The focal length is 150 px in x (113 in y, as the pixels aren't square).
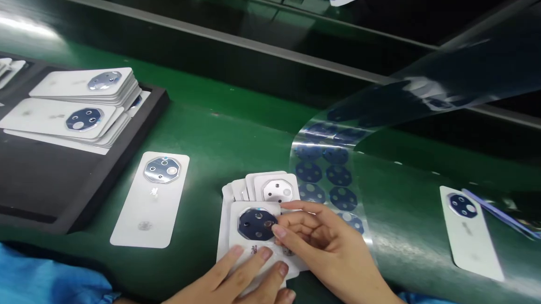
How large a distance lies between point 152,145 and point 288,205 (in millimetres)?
233

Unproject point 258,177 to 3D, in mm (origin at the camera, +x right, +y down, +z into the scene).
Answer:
(-19, 50, 230)

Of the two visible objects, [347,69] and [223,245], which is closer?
[223,245]

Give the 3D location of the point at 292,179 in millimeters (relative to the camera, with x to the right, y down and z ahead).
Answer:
(31, 58, 262)

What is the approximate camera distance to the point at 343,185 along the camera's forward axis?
0.321m

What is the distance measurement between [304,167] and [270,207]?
4.47 inches

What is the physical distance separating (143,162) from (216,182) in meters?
0.121

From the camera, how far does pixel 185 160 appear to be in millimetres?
210

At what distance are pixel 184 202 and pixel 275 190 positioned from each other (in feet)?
0.449

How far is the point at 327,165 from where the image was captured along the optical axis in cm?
32.5

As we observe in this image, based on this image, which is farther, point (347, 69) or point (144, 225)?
point (347, 69)

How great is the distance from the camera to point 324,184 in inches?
12.03

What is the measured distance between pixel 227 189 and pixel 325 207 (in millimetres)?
123

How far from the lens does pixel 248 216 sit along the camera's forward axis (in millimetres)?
199

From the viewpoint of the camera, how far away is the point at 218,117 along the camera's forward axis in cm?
26.6

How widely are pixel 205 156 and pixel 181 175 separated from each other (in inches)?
2.22

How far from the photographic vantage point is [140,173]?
0.566 feet

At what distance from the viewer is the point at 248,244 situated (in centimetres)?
20.0

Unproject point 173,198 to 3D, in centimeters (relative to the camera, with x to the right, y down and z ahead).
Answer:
(-13.4, 9.1, 18.3)

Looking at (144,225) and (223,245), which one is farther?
(223,245)

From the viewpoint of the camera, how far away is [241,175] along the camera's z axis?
0.243m
